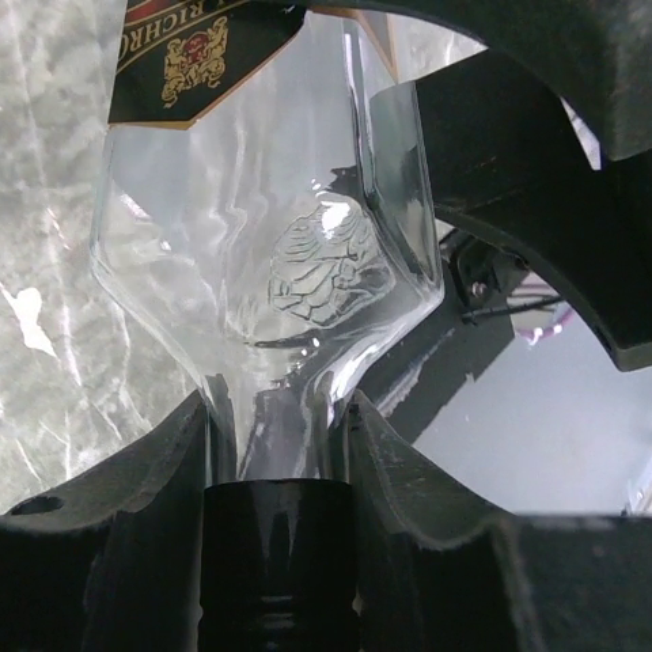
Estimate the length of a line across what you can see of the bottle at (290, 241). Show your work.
Physical span: about 7.3 cm
Endpoints: (91, 241), (435, 241)
Apparent span = 435 - 91 = 344 px
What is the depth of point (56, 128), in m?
0.264
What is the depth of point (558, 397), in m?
0.597
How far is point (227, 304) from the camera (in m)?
0.114
